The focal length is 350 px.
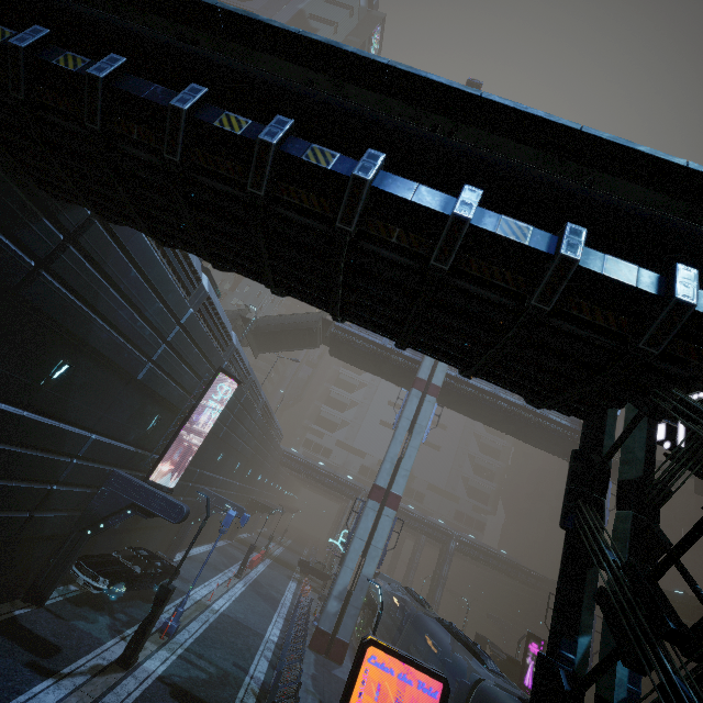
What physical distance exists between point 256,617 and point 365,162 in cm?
2631

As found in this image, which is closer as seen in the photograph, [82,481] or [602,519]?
[602,519]

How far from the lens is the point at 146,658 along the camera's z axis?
42.5ft

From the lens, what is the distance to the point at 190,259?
1439 cm

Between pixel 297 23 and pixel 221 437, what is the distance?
206 feet

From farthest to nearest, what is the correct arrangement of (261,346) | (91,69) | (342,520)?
1. (342,520)
2. (261,346)
3. (91,69)

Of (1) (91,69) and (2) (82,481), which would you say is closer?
(1) (91,69)

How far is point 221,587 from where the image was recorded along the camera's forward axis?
78.5 feet

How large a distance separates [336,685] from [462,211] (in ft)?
77.3

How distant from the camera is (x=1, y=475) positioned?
32.6ft

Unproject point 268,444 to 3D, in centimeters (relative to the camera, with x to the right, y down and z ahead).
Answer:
(-942, 1055, 3994)

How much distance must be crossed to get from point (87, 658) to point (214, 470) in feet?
52.0

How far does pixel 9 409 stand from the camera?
934cm

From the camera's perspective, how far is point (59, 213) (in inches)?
333

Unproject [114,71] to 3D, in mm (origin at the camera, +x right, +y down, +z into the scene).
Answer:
(-3317, -3918, 4926)

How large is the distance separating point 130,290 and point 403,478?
2090 centimetres

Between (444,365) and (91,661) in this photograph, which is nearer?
(91,661)

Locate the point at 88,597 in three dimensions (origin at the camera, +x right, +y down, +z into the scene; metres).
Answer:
(-11.21, 10.46, 14.98)

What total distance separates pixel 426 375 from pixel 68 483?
23134 millimetres

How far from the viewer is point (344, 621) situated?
21.6 metres

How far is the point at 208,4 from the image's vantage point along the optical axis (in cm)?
482

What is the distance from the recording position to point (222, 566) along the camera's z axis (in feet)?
94.8

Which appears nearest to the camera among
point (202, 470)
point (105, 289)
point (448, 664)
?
point (105, 289)
